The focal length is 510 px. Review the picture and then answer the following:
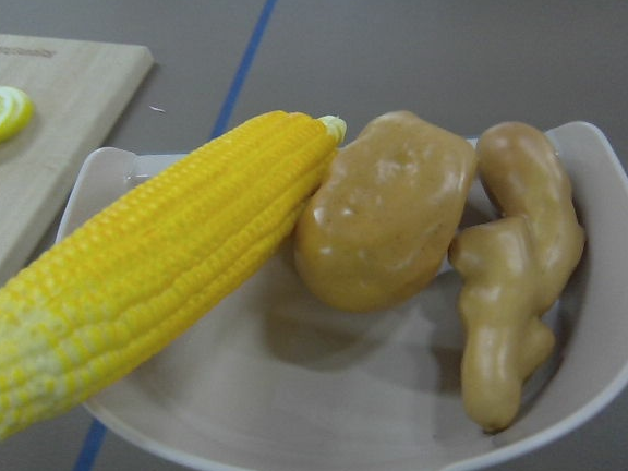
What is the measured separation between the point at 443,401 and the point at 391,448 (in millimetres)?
27

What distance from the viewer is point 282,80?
43.3 cm

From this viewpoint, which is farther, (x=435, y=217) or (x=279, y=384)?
(x=279, y=384)

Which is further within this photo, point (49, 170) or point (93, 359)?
point (49, 170)

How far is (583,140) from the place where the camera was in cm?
21.4

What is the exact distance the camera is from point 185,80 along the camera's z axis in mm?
450

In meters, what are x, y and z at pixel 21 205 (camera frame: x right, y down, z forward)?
(-0.210, -0.021, 0.364)

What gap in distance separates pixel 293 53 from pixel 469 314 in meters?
0.337

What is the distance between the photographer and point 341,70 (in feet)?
1.410

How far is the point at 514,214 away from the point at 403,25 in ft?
1.018

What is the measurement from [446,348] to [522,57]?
0.301 m

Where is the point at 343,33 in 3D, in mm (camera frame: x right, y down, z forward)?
(27, -181, 458)

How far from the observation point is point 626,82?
15.03 inches

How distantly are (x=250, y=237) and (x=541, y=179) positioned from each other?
4.48 inches

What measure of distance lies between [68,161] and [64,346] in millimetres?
282

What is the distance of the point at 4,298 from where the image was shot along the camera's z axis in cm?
14.9

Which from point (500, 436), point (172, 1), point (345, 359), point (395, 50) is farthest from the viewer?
point (172, 1)

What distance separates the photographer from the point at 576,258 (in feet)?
0.625

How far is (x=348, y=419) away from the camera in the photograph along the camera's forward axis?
19.5 cm

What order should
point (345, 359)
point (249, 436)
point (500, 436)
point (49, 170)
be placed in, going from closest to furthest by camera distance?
point (500, 436)
point (249, 436)
point (345, 359)
point (49, 170)

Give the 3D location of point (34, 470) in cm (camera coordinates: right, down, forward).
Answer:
(-15.2, 12.8, 27.3)

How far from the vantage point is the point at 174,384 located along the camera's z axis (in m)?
0.202

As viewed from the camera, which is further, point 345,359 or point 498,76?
point 498,76
